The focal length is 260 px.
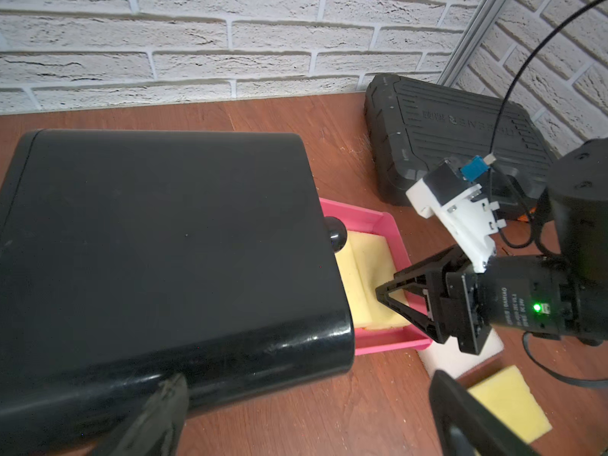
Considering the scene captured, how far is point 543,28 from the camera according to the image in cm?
52.2

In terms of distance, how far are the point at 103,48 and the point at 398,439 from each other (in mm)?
649

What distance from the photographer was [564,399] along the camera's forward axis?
1.095 feet

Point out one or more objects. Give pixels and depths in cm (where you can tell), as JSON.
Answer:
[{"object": "blue plug", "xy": [474, 166], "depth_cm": 22.5}, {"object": "thin black cable", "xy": [507, 92]}]

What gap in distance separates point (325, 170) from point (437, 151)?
0.625ft

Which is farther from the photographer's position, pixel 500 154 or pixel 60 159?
pixel 500 154

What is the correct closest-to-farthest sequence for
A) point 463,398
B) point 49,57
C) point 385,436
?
1. point 463,398
2. point 385,436
3. point 49,57

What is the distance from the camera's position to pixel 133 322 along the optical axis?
0.129 meters

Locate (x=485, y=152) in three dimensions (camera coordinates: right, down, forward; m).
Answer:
(0.322, -0.124, 0.447)

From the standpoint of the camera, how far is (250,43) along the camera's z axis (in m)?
0.479

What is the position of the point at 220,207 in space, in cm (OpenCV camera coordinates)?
(-5.5, -1.2, 17.1)

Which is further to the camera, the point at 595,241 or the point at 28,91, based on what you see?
the point at 28,91

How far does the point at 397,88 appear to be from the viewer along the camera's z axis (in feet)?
1.628

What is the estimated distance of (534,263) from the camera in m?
0.198

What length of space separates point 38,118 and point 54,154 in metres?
0.371

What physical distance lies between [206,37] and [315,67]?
0.729 ft

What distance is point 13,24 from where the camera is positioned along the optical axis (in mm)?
360

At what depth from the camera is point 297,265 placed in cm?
16.0
